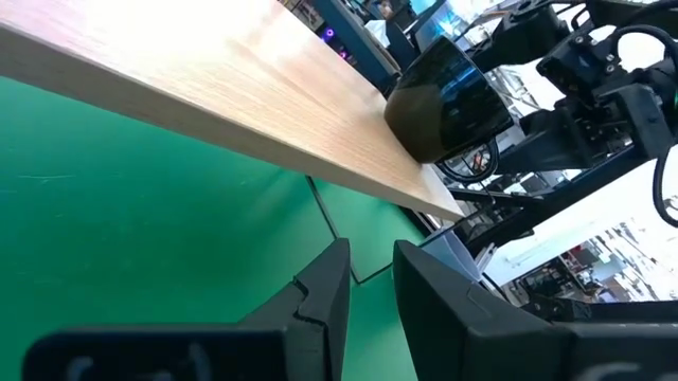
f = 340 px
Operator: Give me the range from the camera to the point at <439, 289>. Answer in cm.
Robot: 7.2
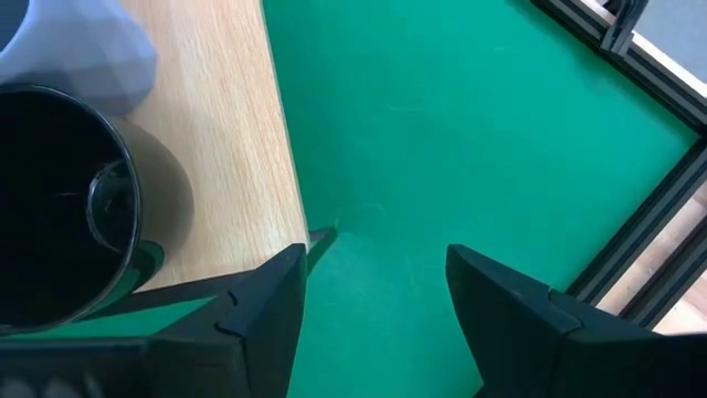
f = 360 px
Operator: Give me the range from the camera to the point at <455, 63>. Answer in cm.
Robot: 37.8
